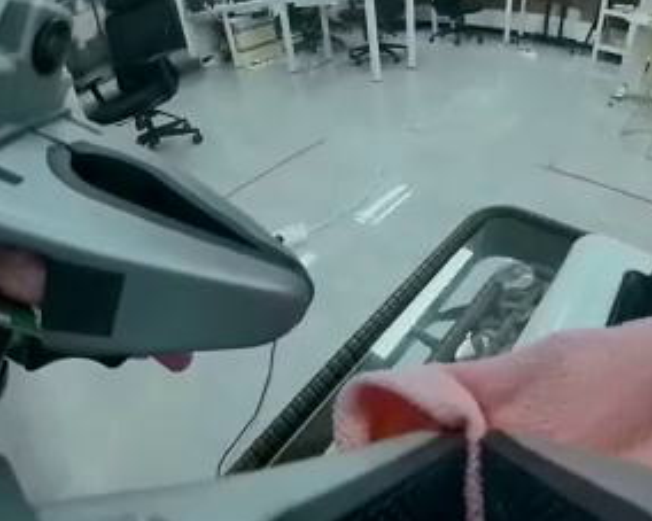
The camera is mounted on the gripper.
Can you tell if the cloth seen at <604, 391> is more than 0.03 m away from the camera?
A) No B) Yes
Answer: B) Yes
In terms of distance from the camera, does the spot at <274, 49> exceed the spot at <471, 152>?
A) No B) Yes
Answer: B) Yes
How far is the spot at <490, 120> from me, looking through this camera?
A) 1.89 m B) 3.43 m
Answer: A) 1.89 m
